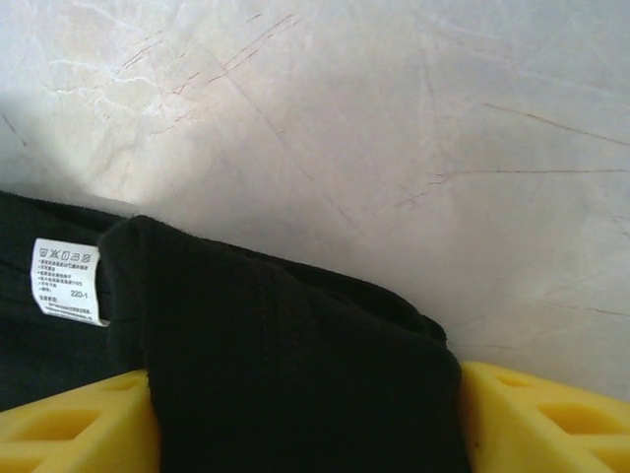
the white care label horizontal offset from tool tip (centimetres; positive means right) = -8
